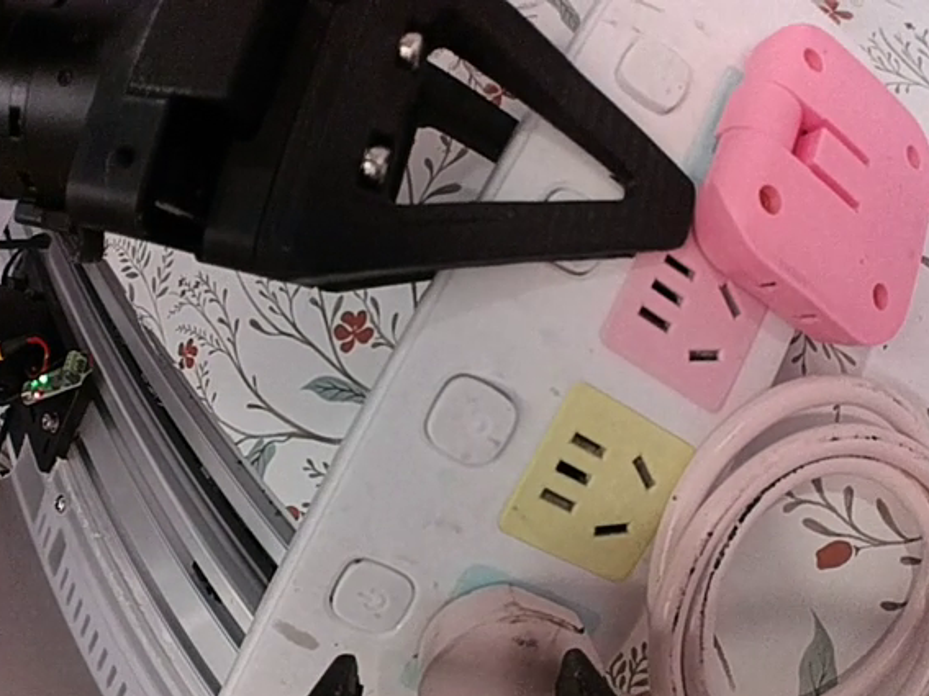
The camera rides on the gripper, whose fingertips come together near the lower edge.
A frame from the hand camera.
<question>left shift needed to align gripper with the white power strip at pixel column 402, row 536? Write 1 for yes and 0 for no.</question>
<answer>1</answer>
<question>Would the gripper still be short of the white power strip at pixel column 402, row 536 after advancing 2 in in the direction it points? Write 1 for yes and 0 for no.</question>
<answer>0</answer>
